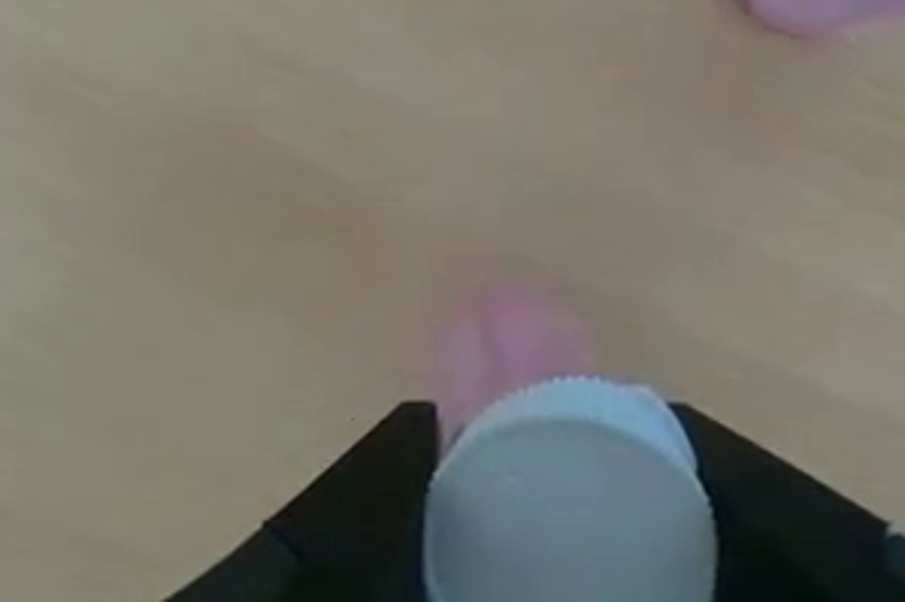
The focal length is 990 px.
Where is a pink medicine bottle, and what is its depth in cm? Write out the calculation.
Position in the image: (564, 536)
Opposite edges: (428, 494), (703, 494)
Size in pixels = 703 - 428 = 275 px
Physical size ≈ 2.3 cm
Depth = focal length · physical size / size in pixels = 990 · 2.3 / 275 = 8.3 cm
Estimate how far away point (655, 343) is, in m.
0.165
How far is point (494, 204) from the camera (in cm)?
15.8
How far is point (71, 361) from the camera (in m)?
0.152
